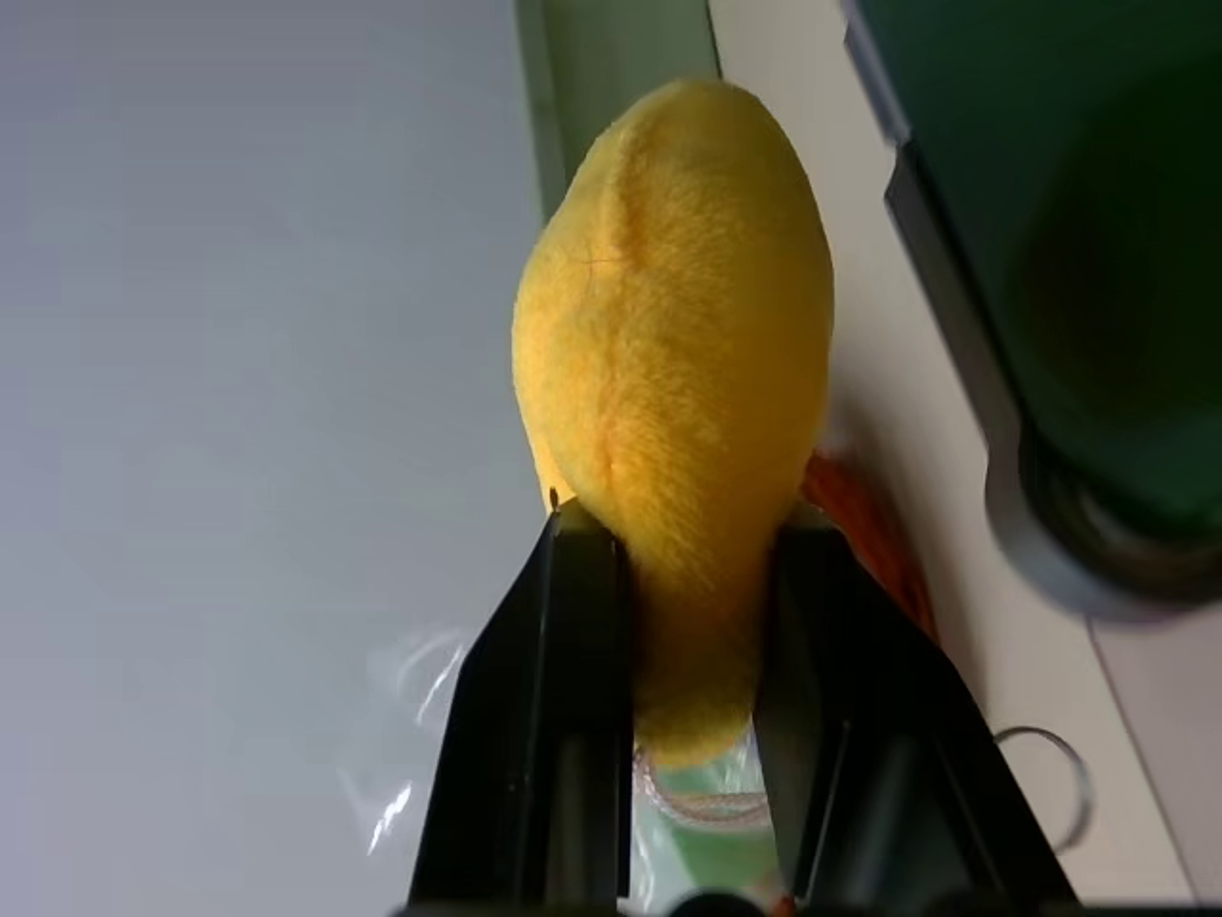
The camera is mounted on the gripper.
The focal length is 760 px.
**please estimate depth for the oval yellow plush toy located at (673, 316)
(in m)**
Around 0.075 m.

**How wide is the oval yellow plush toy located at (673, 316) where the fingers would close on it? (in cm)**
Around 3.2 cm.

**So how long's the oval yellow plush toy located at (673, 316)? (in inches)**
Around 3.1 in.

